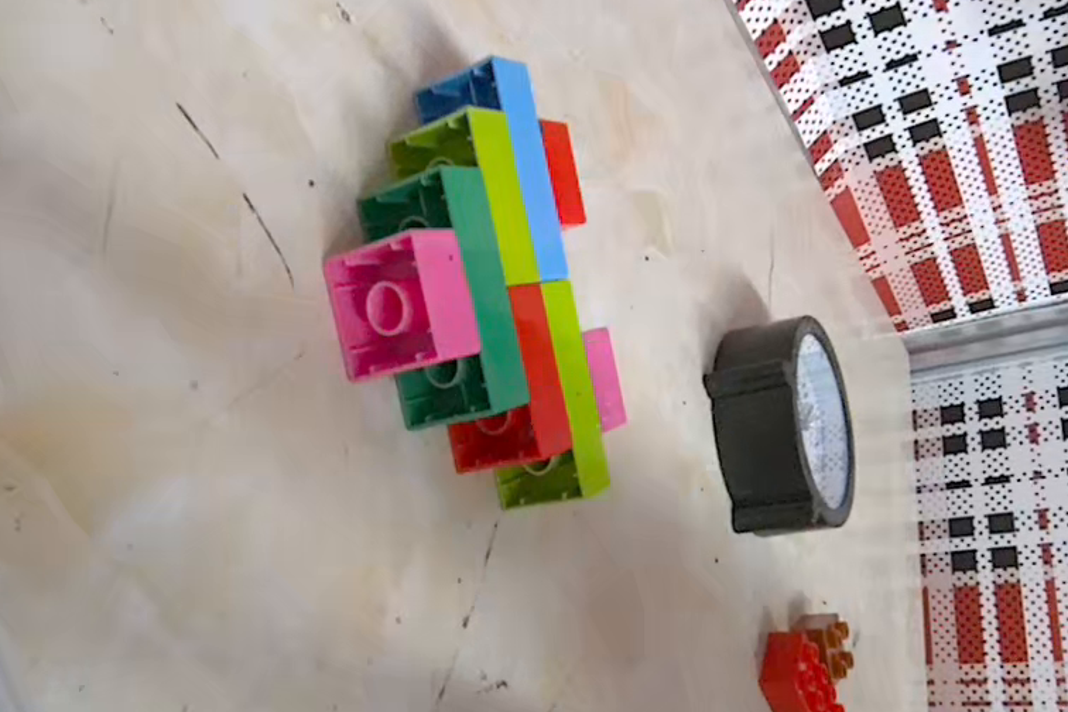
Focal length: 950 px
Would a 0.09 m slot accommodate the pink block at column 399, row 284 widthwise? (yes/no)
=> Yes.
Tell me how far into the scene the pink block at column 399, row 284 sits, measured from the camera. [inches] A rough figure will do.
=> The depth is 10 in.
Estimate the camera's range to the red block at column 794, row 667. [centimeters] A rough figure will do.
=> Maybe 48 cm.
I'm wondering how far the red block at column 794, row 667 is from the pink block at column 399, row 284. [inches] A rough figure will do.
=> That's roughly 13 in.
